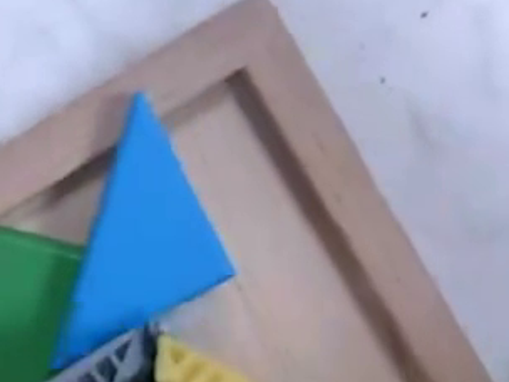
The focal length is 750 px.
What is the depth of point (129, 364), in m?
0.118
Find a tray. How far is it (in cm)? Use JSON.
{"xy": [365, 273], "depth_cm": 14.2}
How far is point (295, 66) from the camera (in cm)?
13.6
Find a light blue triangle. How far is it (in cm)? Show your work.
Pixel: (149, 230)
Endpoints: (90, 228), (233, 270)
Span in the image = sqrt((233 - 90)**2 + (270 - 228)**2) = 149 px
Real span ~ 2.6 cm
Depth = focal length * real span / span in the image = 750 * 2.6 / 149 = 13.1 cm
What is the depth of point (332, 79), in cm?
14.1
